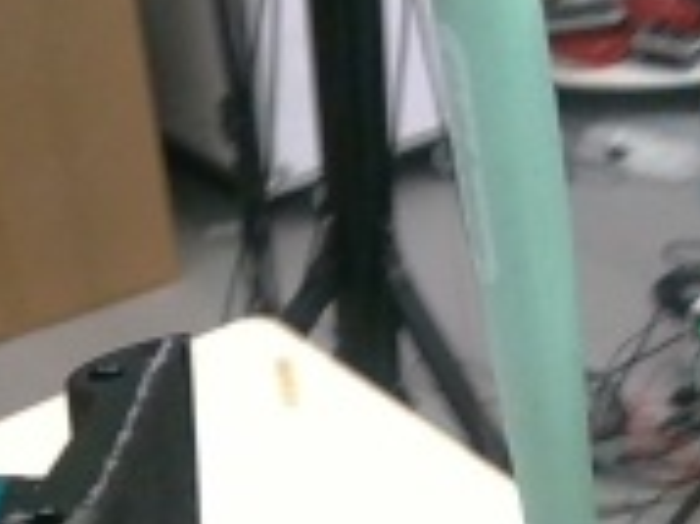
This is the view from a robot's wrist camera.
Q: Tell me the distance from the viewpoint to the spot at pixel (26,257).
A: 2054mm
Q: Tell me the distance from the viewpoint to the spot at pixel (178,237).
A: 2440mm
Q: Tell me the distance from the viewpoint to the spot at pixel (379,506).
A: 594mm
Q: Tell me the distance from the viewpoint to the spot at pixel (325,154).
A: 1565mm
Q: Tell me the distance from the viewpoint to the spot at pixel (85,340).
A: 2060mm
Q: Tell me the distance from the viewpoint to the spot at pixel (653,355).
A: 1932mm
